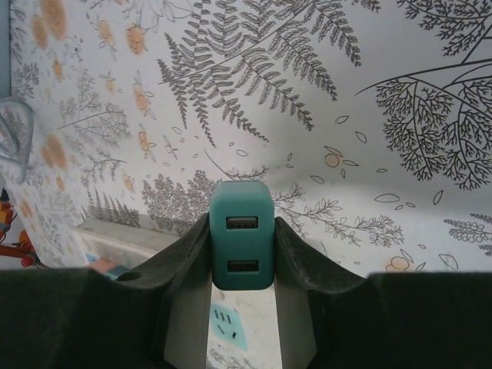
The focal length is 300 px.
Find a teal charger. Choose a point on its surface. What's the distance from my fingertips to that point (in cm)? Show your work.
Where the fingertips would meet: pixel (244, 222), depth ≈ 14.9 cm
Teal charger: pixel (241, 215), depth ≈ 11.8 cm
Forward = object depth - fingertip depth = 11.8 - 14.9 = -3.1 cm
Right of the fingertips ≈ -0.1 cm
Down from the fingertips ≈ -0.7 cm
Total distance = √(forward² + right² + down²) = √((-3.1)² + (-0.1)² + (-0.7)²) = 3.2 cm
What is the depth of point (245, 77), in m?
0.167
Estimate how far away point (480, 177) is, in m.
0.118
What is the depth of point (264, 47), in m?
0.154
